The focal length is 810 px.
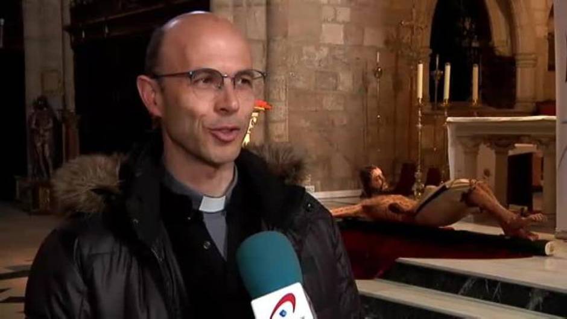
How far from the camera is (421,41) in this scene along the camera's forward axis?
9289 millimetres

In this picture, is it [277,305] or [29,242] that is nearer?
[277,305]

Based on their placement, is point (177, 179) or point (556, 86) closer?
point (177, 179)

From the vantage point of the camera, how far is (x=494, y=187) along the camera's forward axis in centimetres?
661

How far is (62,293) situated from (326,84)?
24.9 ft

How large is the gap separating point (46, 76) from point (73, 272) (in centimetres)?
1094

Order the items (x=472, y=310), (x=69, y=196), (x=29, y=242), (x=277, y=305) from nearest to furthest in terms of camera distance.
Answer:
(x=277, y=305) → (x=69, y=196) → (x=472, y=310) → (x=29, y=242)

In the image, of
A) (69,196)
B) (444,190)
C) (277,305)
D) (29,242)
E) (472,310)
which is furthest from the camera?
(29,242)

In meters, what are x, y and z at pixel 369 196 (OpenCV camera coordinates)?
(0.62, 0.27, 5.90)

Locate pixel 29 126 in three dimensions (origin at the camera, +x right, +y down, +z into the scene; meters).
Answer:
(-3.47, -0.45, 11.10)

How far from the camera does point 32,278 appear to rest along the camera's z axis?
126 cm

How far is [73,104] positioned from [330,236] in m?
10.6

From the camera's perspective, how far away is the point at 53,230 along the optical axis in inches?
51.1

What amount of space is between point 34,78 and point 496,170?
743 cm

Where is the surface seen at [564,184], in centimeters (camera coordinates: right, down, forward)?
(172, 15, 497)

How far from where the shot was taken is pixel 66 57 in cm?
1173

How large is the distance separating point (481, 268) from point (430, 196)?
0.75m

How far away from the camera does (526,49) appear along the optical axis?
10000mm

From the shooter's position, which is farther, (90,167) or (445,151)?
(445,151)

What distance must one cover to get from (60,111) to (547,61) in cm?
653

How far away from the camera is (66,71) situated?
1169 cm

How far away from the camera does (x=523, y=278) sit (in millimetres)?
3996

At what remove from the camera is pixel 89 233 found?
1.27m
